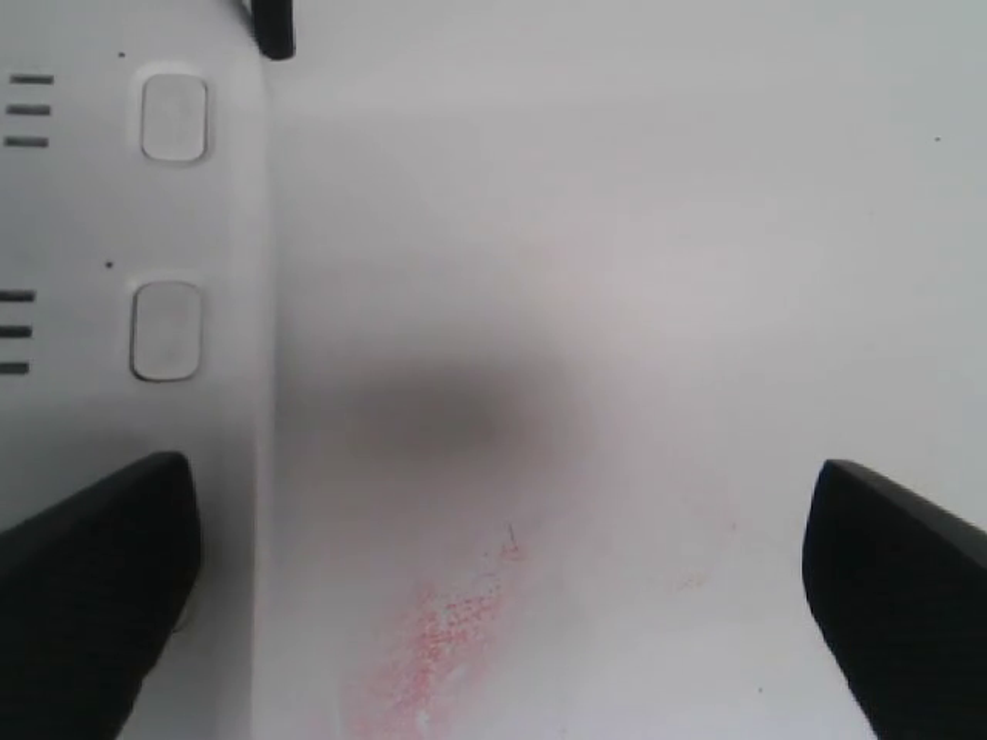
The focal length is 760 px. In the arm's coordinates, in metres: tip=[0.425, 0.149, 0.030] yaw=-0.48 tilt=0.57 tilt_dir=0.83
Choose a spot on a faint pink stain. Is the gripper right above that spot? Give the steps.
Faint pink stain: at (448, 632)
Where the gripper would land: (458, 532)
Gap right in the image ≈ -0.002 m
Gap up in the image ≈ -0.020 m
Image right, in the arm's axes = (cos(yaw), sin(yaw)) = (cos(-0.48), sin(-0.48)) = (0.887, -0.462)
Image up, in the arm's axes = (-sin(yaw), cos(yaw)) = (0.462, 0.887)
Move = gap right × image right + gap up × image up = -0.002 × (0.887, -0.462) + (-0.020) × (0.462, 0.887) = (-0.011, -0.017) m
Goal = tip + move = (0.425, 0.149) + (-0.011, -0.017) = (0.414, 0.132) m
Length of the move = √((-0.011)² + (-0.017)²) = 0.02025 m
Lined up (within 0.02 m)? 0.02025 ≥ 0.02, so no
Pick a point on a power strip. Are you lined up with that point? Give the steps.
Power strip: at (93, 215)
Where the gripper would land: (458, 532)
Gap right in the image ≈ -0.072 m
Gap up in the image ≈ 0.057 m
Image right, in the arm's axes = (cos(yaw), sin(yaw)) = (cos(-0.48), sin(-0.48)) = (0.887, -0.462)
Image up, in the arm's axes = (-sin(yaw), cos(yaw)) = (0.462, 0.887)
Move = gap right × image right + gap up × image up = -0.072 × (0.887, -0.462) + 0.057 × (0.462, 0.887) = (-0.038, 0.084) m
Goal = tip + move = (0.425, 0.149) + (-0.038, 0.084) = (0.387, 0.233) m
Length of the move = √((-0.038)² + 0.084²) = 0.092 m
Lined up (within 0.02 m)? 0.092 ≥ 0.02, so no
